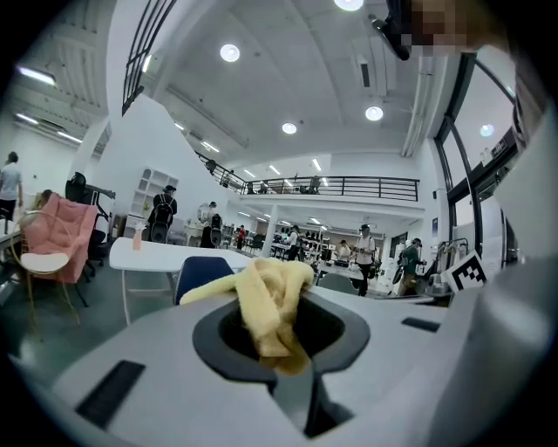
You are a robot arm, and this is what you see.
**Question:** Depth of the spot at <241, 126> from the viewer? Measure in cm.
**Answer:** 573.5

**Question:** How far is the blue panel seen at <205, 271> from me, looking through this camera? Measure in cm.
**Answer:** 68.5

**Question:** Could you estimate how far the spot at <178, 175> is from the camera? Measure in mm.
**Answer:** 2931

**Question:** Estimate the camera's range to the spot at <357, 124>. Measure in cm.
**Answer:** 411.6

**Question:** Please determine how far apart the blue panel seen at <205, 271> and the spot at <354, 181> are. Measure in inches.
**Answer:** 206.0

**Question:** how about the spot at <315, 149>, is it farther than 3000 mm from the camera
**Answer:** yes

